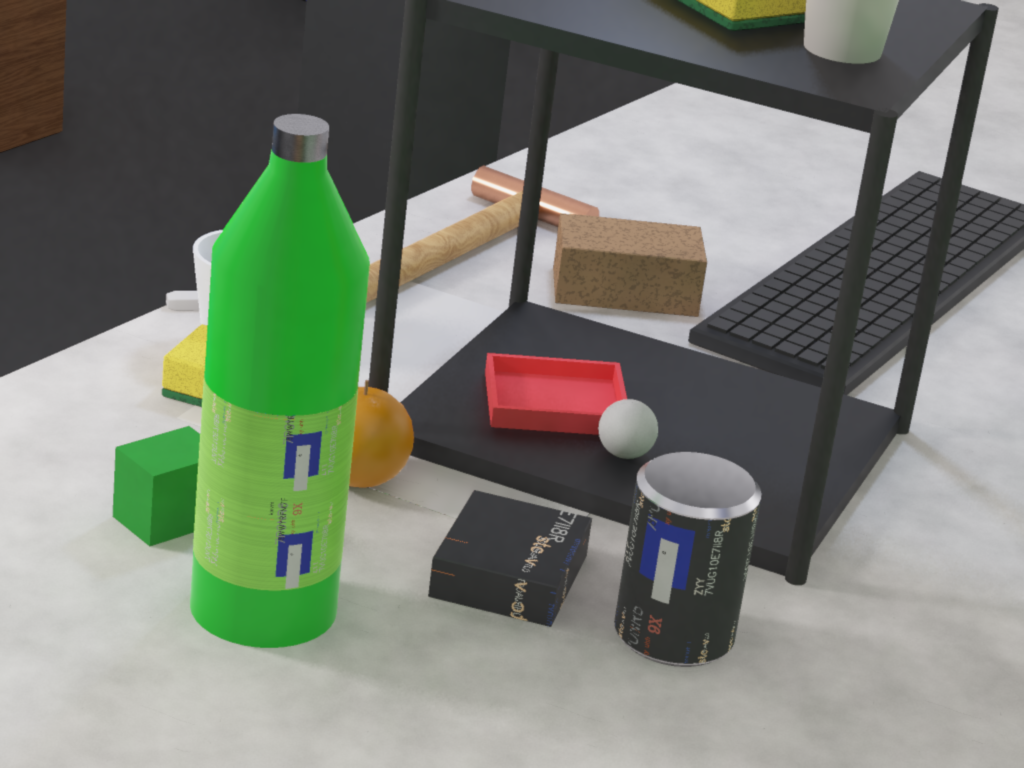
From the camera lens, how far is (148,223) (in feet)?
11.767

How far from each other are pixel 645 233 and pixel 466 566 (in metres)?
0.500

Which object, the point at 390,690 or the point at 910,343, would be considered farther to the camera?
the point at 910,343

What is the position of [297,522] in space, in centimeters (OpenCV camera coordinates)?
(-12.2, 7.9, 141.4)

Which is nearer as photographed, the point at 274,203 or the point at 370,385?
the point at 274,203

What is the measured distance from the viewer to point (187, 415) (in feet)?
5.530

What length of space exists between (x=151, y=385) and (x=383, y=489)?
0.659 ft

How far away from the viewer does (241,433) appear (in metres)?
1.388

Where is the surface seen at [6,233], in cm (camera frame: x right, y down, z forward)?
(-71.3, -21.2, 350.3)

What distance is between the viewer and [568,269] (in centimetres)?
189.5

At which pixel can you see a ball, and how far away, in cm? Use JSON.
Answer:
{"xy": [628, 429], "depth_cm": 164.6}

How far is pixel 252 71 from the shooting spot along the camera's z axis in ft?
13.685

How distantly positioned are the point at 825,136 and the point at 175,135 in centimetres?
180.1

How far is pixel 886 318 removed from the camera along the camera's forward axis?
1.912 m

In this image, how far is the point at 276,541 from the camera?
1417mm

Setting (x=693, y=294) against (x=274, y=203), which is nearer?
(x=274, y=203)

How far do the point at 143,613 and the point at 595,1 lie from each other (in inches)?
18.55

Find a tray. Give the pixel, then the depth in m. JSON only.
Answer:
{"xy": [551, 392], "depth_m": 1.737}

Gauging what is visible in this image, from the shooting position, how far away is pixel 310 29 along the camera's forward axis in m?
3.335
